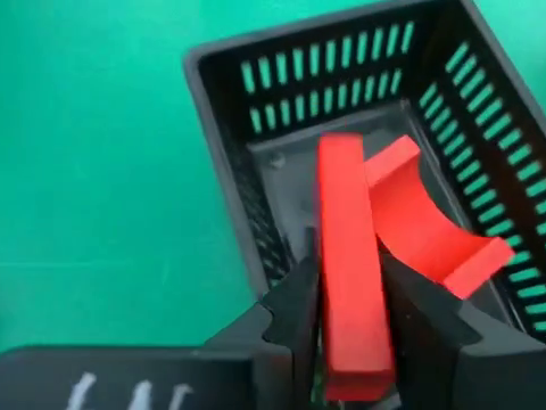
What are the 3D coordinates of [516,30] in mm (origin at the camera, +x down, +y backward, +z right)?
(-101, -198, 141)

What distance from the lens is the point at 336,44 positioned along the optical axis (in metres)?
0.138

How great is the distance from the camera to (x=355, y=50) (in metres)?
0.142

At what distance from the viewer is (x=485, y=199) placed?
0.508ft

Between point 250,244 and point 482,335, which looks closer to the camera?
point 482,335

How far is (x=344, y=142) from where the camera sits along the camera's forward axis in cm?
11.5

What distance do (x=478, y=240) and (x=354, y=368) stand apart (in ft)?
0.274

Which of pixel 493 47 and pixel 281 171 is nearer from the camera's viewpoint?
pixel 493 47

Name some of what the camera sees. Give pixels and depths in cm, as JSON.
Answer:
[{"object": "red bar", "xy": [350, 286], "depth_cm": 8.7}]

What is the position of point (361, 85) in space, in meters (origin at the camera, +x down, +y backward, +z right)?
(-0.053, -0.160, 0.039)

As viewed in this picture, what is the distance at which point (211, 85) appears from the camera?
5.27 inches

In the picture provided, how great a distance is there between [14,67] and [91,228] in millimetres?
99

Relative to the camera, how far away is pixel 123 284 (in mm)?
160

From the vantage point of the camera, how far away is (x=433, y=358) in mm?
63

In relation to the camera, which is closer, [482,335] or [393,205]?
[482,335]

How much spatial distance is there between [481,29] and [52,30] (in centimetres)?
21.0

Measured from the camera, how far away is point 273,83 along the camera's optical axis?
0.147 meters

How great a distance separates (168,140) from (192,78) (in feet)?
0.207
